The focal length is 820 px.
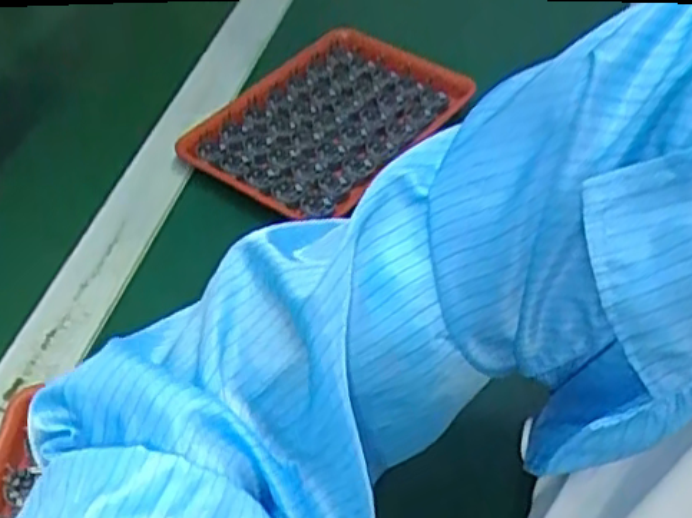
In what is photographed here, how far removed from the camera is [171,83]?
0.693 m

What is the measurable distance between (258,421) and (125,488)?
64 millimetres

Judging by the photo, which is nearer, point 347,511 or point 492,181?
point 492,181

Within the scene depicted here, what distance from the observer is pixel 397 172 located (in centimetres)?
31.4

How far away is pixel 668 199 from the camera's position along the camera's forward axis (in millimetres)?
246

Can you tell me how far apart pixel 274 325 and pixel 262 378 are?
0.071 feet

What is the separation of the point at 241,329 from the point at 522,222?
0.122m

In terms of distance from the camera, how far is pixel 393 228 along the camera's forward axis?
0.312m

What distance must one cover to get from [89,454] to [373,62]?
1.705ft

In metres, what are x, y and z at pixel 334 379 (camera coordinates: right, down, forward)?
(-0.004, 0.045, 0.304)

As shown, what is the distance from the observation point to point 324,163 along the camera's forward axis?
0.659 m

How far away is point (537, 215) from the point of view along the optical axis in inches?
11.05

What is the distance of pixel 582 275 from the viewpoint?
283 millimetres

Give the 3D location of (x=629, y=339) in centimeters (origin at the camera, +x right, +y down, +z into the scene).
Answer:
(8.5, 2.4, 24.7)

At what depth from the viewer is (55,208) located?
0.789 meters

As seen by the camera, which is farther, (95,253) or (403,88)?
(403,88)

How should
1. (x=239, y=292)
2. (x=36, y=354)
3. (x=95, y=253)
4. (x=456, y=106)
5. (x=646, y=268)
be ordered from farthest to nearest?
1. (x=456, y=106)
2. (x=95, y=253)
3. (x=36, y=354)
4. (x=239, y=292)
5. (x=646, y=268)

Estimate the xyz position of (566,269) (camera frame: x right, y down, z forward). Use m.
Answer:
(0.076, 0.004, 0.283)

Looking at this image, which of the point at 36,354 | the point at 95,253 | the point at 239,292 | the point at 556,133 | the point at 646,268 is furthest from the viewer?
the point at 95,253

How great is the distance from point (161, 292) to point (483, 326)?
354 mm

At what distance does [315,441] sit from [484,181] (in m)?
0.123

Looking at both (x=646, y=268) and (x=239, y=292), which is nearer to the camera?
(x=646, y=268)

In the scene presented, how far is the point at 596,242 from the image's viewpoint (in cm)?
25.4
